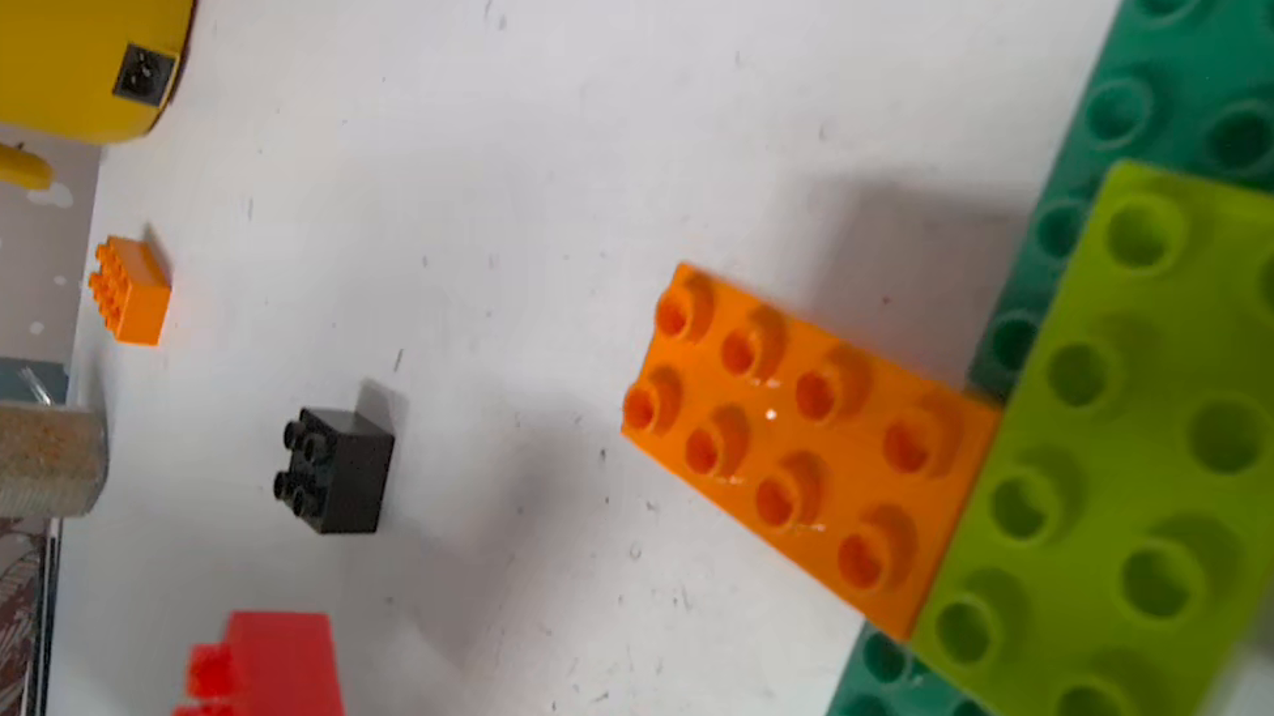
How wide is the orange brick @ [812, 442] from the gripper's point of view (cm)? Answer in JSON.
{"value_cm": 3.0}
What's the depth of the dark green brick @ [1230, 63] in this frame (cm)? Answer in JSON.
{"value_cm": 11.4}
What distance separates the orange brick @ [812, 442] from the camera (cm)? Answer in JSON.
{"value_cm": 13.3}
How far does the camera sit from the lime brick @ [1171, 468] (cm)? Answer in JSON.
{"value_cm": 9.8}
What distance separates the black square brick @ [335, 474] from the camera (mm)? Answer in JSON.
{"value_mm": 276}
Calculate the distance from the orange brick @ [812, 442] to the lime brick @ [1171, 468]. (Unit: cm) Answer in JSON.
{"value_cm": 4.9}
